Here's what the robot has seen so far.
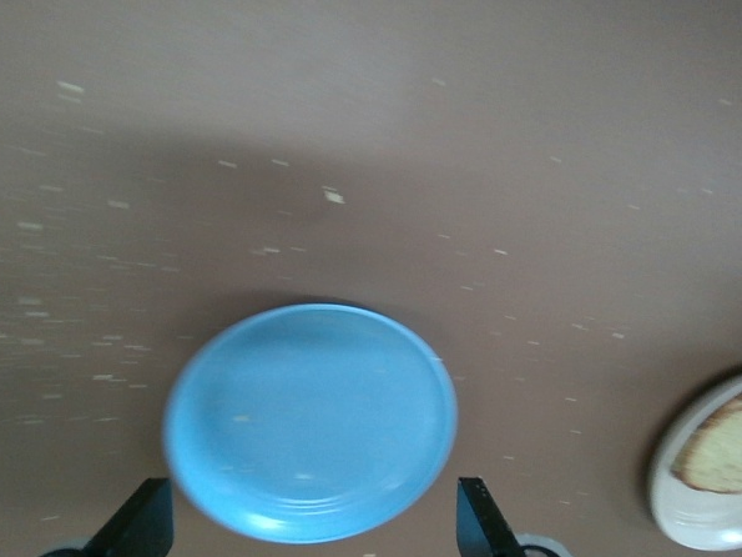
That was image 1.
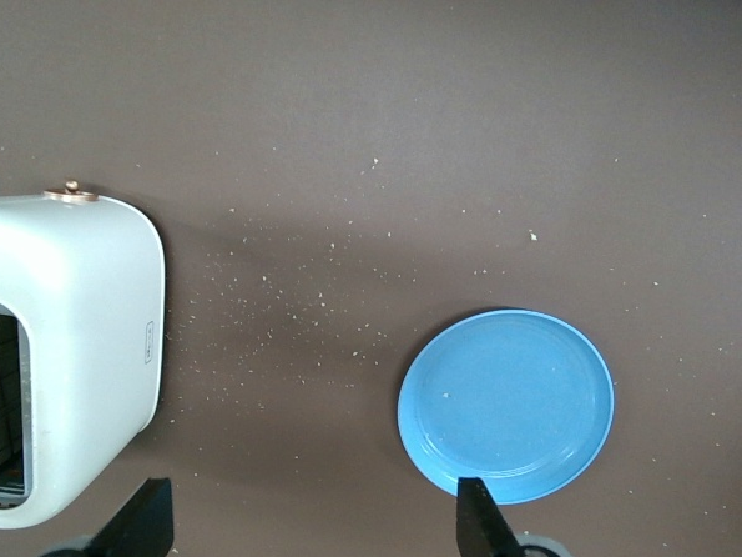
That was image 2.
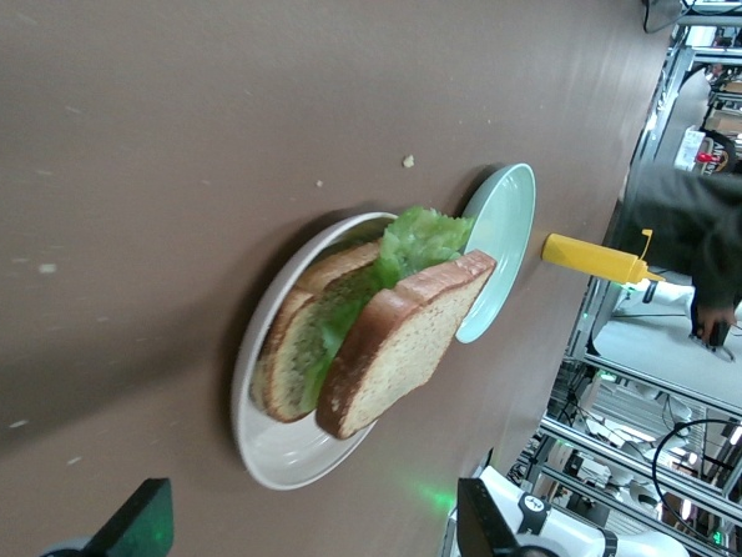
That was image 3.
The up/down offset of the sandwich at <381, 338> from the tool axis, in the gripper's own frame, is 38 mm up.
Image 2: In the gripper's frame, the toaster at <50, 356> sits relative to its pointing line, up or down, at 18 mm up.
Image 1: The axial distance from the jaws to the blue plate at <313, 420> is 189 mm.
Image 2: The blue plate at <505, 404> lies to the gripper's right.
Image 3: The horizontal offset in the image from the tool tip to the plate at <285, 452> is 33 mm left.
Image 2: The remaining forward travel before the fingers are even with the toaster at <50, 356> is 135 mm.
